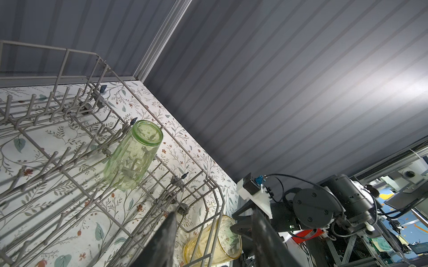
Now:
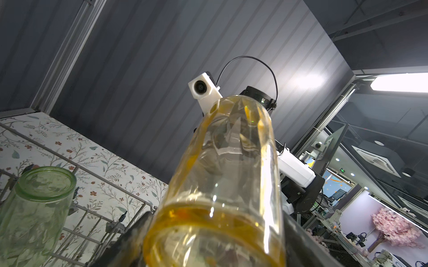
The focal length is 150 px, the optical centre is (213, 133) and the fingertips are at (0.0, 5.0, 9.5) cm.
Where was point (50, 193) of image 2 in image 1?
[147, 140]
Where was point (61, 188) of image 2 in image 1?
[153, 139]
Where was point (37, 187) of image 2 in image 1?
[140, 133]
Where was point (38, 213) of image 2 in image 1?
[137, 152]
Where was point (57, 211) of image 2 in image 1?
[148, 155]
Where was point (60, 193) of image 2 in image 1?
[152, 142]
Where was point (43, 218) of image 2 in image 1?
[138, 156]
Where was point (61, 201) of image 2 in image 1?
[152, 148]
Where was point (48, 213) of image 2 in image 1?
[141, 155]
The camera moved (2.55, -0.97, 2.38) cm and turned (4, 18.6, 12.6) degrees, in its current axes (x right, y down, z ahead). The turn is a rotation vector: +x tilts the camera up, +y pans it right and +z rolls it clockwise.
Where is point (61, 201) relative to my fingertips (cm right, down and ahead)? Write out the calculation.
Same point in image 1: (152, 148)
Lens distortion: small
Without the rotation = (152, 148) rotated by (-4, -18.6, -12.6) degrees = (91, 185)
Disparity in x = 91 − 61 = 30 px
Pixels from centre = 91 − 213 = -122 px
Depth = (focal length × move right − pixels from centre × move ahead) / disparity = (150 × 2.55 − (-122) × 2.38) / 30 = (382.5 − (-290.36)) / 30 = 672.86 / 30 = 22.4 cm
Right of the camera ≈ -22.8 cm
Down from the camera ≈ 9.5 cm
From the fingertips = (right, down, depth) − fingertips = (-22.8, 9.5, 22.4) − (0.0, 5.0, 9.5) = (-22.8, 4.5, 12.9) cm
Between the fingers? no
